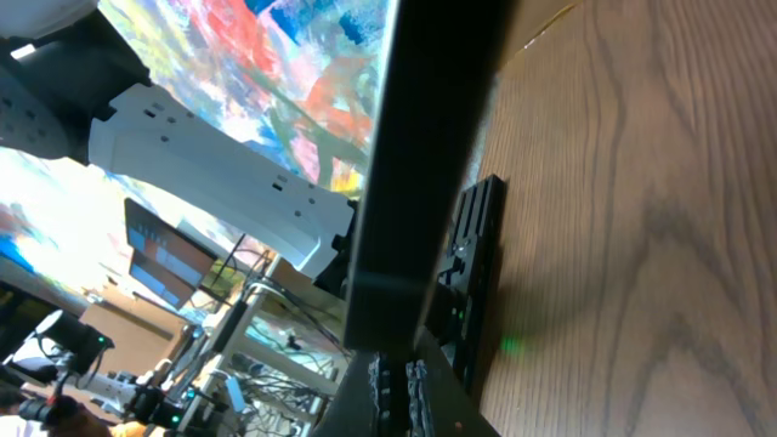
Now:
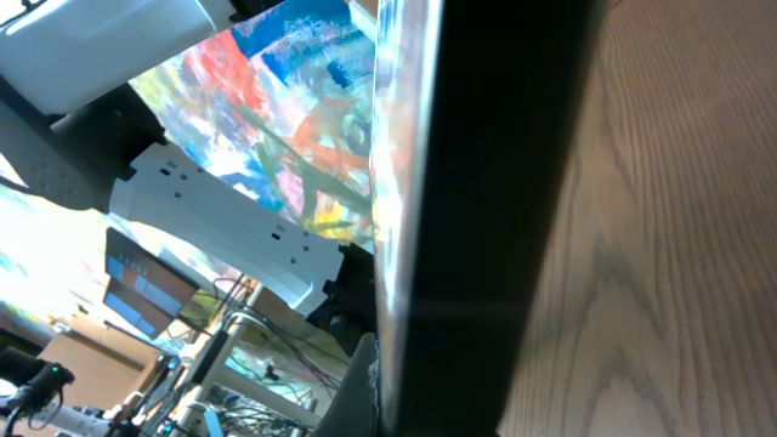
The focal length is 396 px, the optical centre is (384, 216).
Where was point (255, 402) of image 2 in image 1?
[278, 371]
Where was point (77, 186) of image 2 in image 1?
[48, 128]
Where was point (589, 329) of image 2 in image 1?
[638, 293]
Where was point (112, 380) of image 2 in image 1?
[144, 348]
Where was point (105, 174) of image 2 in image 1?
[80, 114]
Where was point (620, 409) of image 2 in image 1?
[681, 386]
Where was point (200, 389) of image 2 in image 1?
[221, 357]
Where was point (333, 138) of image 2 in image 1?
[347, 101]
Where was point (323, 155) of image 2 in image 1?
[338, 120]
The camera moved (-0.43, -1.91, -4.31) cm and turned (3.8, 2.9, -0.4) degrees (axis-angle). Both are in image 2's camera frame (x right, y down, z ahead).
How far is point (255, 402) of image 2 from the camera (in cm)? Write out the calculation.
Same point in image 1: (278, 371)
Lens distortion: small
Without the rotation = (278, 371) rotated by (-3.8, -2.9, 0.4) degrees = (252, 404)
Disparity in x = 252 - 255 = -3 px, too small to triangulate
Depth by eye: about 146.6 cm
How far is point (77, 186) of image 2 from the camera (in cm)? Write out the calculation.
Same point in image 1: (48, 128)
Lens distortion: small
Without the rotation = (48, 128) rotated by (-3.8, -2.9, 0.4) degrees = (17, 149)
Disparity in x = 17 - 77 = -60 px
Pixels from centre = 17 - 384 = -367 px
Depth = (focal length * move right - pixels from centre * move ahead) / disparity = (396 * (-0.43) - (-367) * (-4.31)) / (-60) = (-170.28 - 1581.77) / (-60) = -1752.05 / (-60) = 29.2 cm
